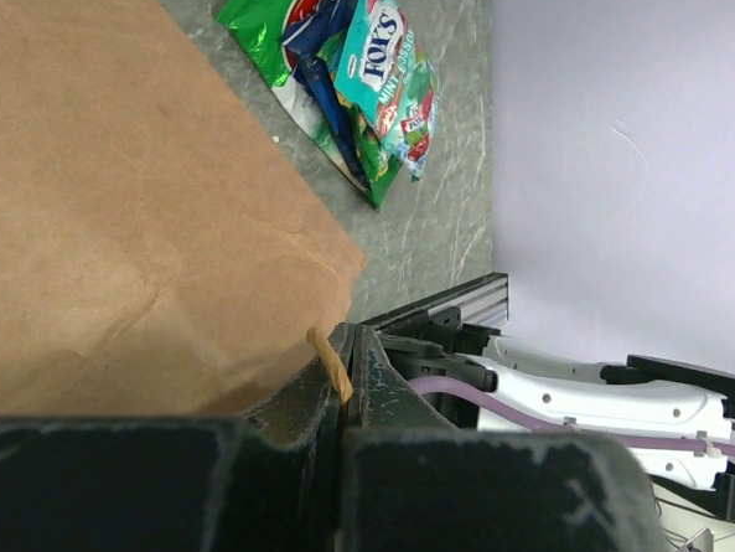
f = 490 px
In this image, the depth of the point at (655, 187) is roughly 74.0 centimetres.
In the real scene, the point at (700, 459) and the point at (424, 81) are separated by 41.0 centimetres, point to point.
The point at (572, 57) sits 78.1 centimetres from the camera.
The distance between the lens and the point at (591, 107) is 77.7 centimetres.
